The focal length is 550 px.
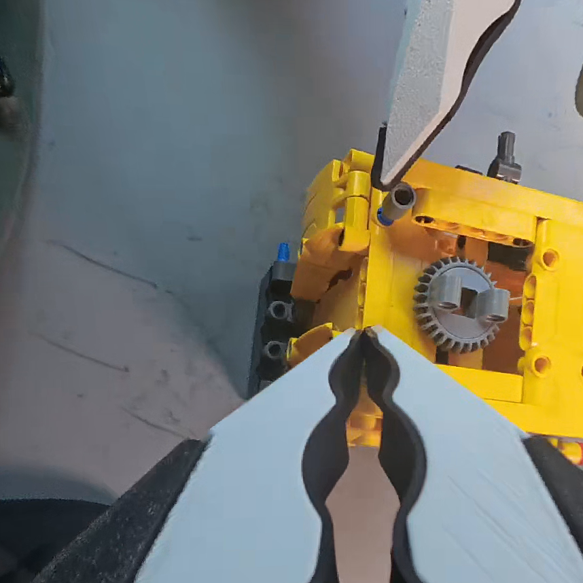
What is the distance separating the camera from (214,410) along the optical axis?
23.5 centimetres

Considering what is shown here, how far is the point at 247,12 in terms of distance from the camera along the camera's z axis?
0.938 feet

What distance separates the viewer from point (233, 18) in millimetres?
283

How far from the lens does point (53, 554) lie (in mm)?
192

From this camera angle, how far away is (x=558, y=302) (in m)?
0.16

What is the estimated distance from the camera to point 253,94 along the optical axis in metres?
0.28
